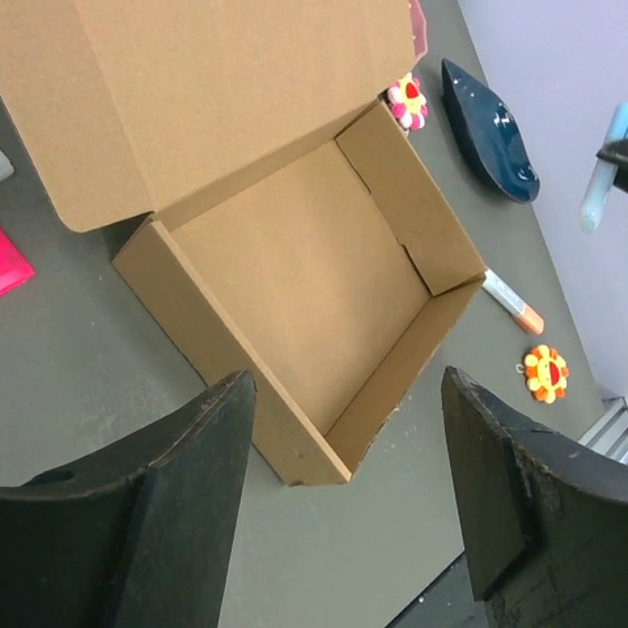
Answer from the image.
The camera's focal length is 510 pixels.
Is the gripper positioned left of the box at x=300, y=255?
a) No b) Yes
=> a
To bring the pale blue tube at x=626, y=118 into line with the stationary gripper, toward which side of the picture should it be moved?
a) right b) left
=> b
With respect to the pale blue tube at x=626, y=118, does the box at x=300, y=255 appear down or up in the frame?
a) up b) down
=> b
